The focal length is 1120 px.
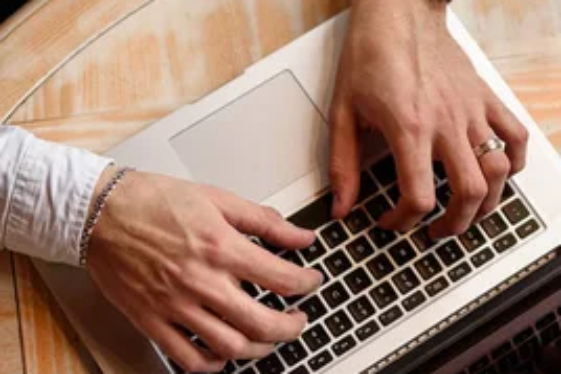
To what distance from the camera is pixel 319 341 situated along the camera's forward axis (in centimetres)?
92

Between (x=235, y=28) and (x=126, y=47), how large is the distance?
0.10 meters

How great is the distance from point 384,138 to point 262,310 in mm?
199

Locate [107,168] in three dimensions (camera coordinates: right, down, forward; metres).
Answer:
(-0.15, -0.02, 0.97)

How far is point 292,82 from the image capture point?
1.01m

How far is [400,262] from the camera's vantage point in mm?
948

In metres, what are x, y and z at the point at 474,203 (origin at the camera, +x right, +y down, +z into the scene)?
(0.16, 0.01, 0.93)

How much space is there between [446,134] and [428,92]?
0.04m

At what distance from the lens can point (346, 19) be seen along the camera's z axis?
1034 mm

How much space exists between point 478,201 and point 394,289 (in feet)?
0.33

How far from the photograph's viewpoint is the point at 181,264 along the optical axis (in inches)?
36.4

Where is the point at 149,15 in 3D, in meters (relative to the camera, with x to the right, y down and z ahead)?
(-0.12, -0.16, 1.05)

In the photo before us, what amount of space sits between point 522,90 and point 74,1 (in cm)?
42

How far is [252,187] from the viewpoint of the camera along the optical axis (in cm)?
97

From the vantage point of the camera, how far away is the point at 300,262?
95cm

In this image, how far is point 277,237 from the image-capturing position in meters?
0.92

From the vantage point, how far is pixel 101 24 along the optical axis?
1045 millimetres

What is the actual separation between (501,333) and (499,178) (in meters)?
0.13
